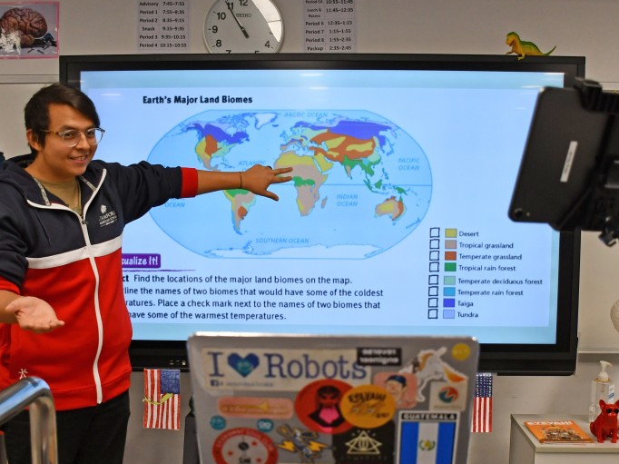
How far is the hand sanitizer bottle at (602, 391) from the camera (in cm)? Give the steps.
Edges: (600, 360), (595, 419)
Actual size: about 22.1 cm
Apparent size = sqrt((600 - 595)^2 + (419 - 360)^2) = 59 px
Focal length: about 630 px
Distance from the camera = focal length * actual size / apparent size = 630 * 22.1 / 59 = 236.0 cm
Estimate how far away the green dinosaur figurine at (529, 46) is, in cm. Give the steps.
Edges: (505, 38), (551, 54)
Actual size: about 20.3 cm
Apparent size = sqrt((551 - 505)^2 + (54 - 38)^2) = 49 px
Distance from the camera = focal length * actual size / apparent size = 630 * 20.3 / 49 = 261.0 cm
